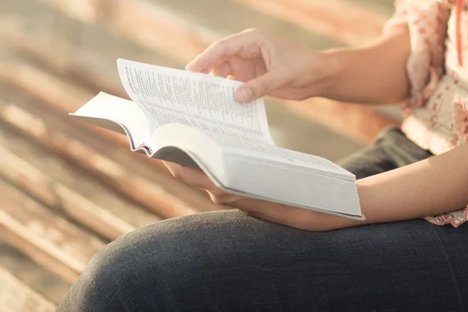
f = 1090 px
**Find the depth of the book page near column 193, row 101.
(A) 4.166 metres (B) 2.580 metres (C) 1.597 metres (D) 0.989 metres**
D

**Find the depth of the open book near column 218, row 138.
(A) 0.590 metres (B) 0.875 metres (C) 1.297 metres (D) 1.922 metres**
B

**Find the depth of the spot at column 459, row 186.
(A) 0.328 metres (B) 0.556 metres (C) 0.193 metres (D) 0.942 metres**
D

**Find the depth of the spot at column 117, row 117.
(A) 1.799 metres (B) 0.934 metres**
B

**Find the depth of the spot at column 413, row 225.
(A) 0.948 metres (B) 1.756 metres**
A

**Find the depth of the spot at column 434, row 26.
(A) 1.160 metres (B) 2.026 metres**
A

